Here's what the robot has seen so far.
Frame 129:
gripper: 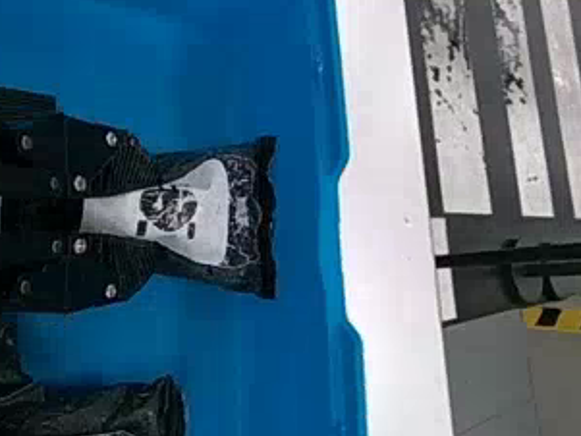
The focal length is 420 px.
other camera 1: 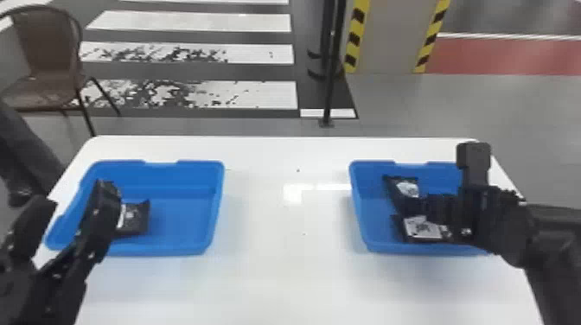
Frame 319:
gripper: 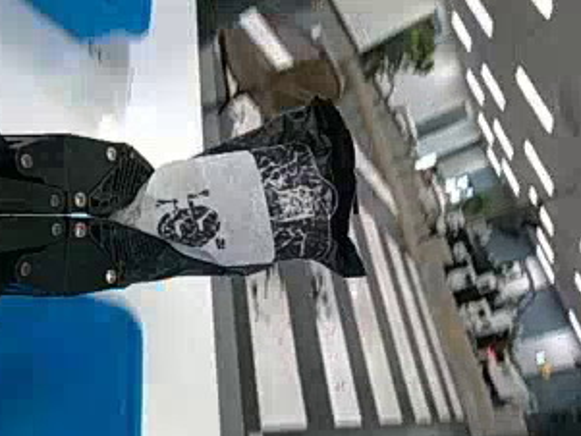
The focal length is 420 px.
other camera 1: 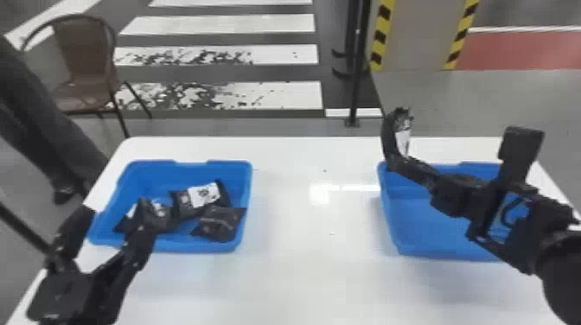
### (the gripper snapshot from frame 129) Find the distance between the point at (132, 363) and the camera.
approx. 20.7 centimeters

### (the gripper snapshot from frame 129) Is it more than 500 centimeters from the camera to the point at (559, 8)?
no

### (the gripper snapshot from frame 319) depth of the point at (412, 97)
approx. 753.4 centimeters

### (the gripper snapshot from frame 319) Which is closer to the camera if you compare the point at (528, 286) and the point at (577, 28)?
the point at (577, 28)

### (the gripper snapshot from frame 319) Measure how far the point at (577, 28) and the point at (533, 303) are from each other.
approx. 414.1 centimeters

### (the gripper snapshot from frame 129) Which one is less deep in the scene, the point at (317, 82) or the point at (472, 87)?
the point at (317, 82)

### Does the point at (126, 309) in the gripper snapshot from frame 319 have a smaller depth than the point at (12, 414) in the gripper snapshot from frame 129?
no

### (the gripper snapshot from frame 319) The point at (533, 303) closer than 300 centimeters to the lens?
no

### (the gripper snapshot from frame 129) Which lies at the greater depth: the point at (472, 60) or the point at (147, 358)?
the point at (472, 60)

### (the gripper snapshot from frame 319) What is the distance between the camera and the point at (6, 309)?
approx. 25.1 centimeters

